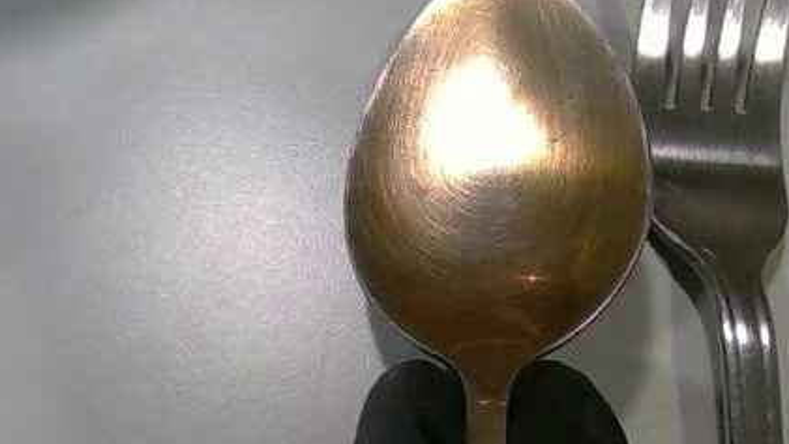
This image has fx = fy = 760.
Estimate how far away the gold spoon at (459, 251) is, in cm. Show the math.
Physical span ≈ 3.9 cm
Endpoints: (346, 205), (602, 310)
Span in the image = sqrt((602 - 346)^2 + (310 - 205)^2) = 277 px
Depth = focal length * physical span / span in the image = 760 * 3.9 / 277 = 10.7 cm
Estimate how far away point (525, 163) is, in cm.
10.3
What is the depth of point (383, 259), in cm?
10.4
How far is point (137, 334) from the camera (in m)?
0.11
